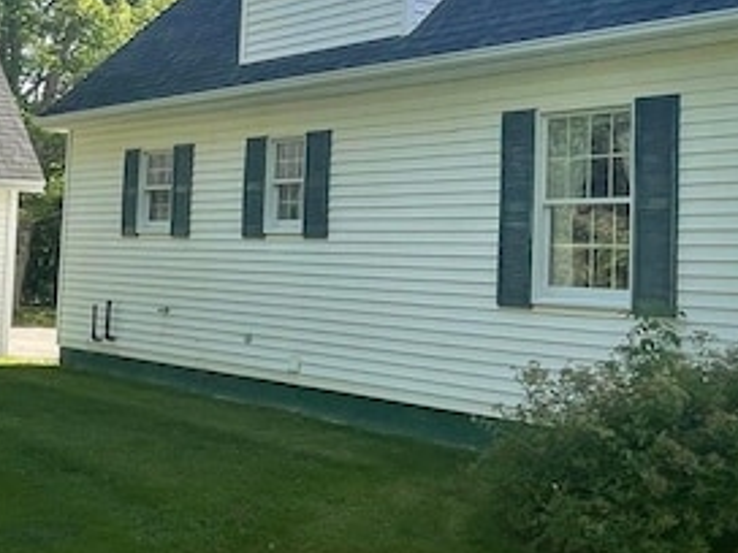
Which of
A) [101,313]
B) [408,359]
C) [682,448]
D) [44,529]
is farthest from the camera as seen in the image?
[101,313]

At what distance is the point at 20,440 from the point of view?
10.1m

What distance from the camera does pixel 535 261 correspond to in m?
9.11

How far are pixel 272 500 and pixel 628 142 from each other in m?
3.64

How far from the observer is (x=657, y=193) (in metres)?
8.08

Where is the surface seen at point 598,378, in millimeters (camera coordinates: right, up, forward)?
(1422, -627, 7093)

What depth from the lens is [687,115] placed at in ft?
26.0

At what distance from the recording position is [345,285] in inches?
441

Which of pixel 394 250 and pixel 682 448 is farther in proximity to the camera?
pixel 394 250

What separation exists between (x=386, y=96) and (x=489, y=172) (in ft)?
5.29

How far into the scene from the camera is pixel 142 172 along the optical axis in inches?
574

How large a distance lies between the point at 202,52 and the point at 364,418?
553 centimetres

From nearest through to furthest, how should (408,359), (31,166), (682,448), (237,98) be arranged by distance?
(682,448) → (408,359) → (237,98) → (31,166)

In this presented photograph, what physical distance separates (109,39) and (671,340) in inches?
920

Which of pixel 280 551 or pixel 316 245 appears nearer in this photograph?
pixel 280 551

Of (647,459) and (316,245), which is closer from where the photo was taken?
(647,459)

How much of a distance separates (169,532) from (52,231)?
975 inches

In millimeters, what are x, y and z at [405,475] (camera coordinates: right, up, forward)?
(292, -1446, 8687)

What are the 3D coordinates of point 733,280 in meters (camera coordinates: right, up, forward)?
(2.48, -0.04, 7.61)

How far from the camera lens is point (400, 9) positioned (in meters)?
10.6

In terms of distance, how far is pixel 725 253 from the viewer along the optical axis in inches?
302

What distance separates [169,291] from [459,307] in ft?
16.6

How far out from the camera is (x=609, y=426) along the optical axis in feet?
21.2
